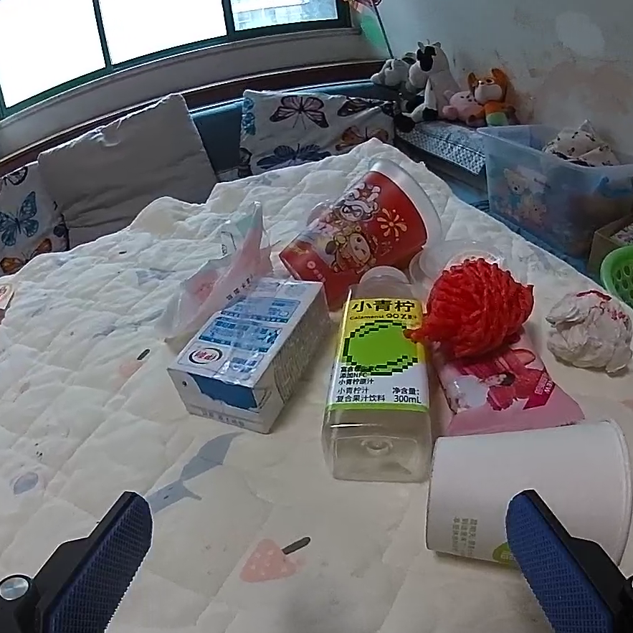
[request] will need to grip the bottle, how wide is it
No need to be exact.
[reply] about 0.05 metres
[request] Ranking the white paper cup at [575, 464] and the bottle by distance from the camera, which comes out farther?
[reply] the bottle
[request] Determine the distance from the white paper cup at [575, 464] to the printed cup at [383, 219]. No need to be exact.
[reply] about 0.23 metres
